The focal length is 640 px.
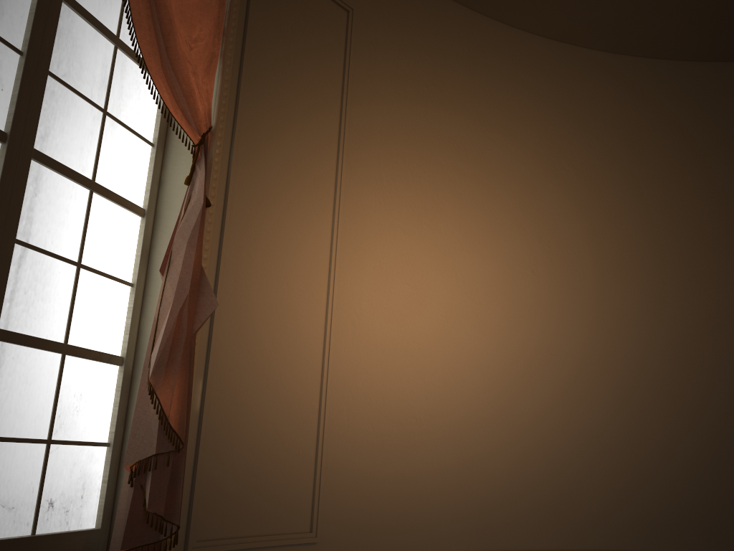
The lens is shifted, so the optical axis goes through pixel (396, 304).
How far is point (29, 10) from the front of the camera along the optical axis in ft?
7.07

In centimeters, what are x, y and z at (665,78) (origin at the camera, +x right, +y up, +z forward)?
(194, 163, 459)

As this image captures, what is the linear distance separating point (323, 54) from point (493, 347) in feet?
6.19

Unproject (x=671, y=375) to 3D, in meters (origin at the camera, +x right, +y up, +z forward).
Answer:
(1.76, -0.45, 4.07)

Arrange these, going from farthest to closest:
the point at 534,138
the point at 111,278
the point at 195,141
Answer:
the point at 534,138 > the point at 195,141 > the point at 111,278

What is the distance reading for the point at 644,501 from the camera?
12.7ft

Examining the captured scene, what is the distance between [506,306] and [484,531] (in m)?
1.30

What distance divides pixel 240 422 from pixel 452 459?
132 centimetres

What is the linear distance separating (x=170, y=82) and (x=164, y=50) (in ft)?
0.40

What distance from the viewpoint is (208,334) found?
8.40 ft

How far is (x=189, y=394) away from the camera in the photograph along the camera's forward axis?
2373mm

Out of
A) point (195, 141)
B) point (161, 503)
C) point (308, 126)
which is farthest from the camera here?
point (308, 126)

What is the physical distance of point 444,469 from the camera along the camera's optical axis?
11.3 feet

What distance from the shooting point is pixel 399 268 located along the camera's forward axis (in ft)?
11.5

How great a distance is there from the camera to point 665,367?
4.08 meters

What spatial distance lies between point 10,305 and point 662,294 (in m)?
3.69

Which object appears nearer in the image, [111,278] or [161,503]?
[161,503]

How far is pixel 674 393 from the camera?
13.3 feet

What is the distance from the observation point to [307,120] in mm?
3182

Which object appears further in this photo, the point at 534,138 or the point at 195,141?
the point at 534,138

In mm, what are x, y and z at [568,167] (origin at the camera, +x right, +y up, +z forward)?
(1159, 923, 4273)

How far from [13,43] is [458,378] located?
2553mm

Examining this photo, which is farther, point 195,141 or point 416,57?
point 416,57
